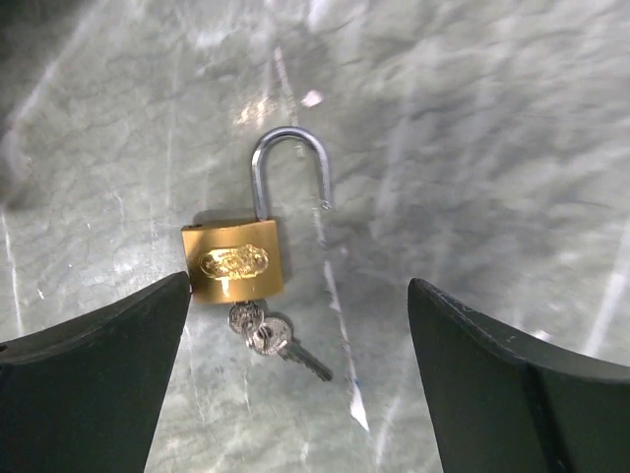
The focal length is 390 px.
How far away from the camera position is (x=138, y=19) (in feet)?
0.458

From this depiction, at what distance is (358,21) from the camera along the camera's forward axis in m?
0.140

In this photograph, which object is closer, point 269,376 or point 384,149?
point 384,149

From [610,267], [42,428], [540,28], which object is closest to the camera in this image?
[42,428]

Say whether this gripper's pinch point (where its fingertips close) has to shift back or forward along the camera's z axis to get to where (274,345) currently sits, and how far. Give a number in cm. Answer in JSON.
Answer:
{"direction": "forward", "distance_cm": 2.3}

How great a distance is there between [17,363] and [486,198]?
0.156m

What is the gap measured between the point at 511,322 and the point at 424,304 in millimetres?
70

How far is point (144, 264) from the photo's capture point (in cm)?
16.3

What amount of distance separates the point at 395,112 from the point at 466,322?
86mm

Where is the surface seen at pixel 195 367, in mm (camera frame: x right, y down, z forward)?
(-54, 59, 176)

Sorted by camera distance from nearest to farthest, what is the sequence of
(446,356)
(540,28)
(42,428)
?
(42,428) < (446,356) < (540,28)

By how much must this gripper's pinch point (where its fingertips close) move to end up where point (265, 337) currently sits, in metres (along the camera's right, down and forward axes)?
(-0.016, 0.026, 0.022)

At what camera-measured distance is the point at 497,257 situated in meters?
0.162

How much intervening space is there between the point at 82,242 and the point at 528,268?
7.45 inches

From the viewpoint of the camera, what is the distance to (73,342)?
0.267 ft

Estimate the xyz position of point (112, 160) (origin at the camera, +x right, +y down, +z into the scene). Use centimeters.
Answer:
(-8.0, -3.1, 15.2)

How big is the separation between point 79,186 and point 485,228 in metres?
0.167

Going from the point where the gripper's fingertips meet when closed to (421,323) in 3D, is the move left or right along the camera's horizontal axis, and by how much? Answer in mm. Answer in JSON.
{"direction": "right", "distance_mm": 42}

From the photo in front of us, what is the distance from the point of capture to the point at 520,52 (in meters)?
0.142

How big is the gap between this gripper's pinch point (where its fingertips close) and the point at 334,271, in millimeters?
21

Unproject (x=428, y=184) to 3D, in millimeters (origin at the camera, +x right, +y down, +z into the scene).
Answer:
(46, -22, 154)

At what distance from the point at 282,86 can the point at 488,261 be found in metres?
0.111

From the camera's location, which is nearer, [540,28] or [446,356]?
[446,356]

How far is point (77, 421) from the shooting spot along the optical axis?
8.0cm

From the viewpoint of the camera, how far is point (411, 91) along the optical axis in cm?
14.6

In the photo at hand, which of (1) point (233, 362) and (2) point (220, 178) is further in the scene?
(1) point (233, 362)

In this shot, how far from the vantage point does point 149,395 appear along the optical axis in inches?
4.48
